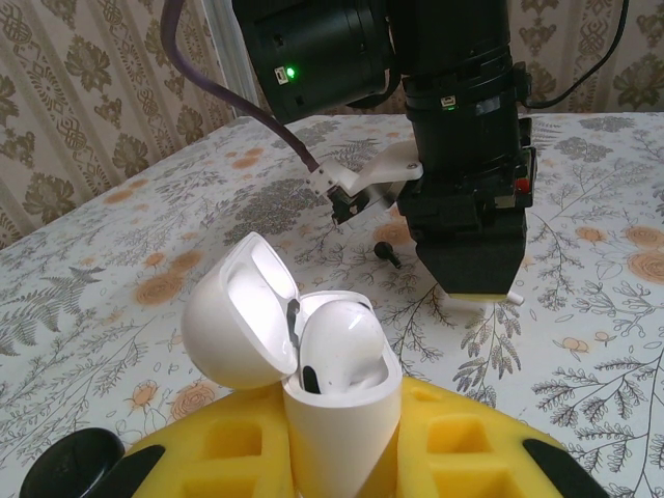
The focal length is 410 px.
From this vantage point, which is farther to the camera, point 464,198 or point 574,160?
point 574,160

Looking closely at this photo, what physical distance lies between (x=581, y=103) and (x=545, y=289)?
17.88 inches

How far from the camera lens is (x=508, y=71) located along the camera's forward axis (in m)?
0.199

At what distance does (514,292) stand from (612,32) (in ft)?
1.554

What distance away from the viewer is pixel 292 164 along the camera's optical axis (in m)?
0.562

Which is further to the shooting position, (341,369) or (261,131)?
(261,131)

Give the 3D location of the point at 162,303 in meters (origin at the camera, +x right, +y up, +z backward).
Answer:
(-0.148, -0.046, -0.345)

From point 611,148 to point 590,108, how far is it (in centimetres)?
18.9

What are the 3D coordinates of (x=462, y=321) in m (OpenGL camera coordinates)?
(0.087, -0.049, -0.276)

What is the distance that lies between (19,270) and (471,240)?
0.466 metres

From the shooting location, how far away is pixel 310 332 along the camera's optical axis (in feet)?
0.237

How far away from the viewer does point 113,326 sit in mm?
330

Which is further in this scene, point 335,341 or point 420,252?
point 420,252

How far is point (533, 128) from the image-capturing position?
53.8 cm

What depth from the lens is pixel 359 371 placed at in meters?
0.069

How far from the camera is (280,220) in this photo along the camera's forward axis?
1.427 ft

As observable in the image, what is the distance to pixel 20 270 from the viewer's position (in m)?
0.431
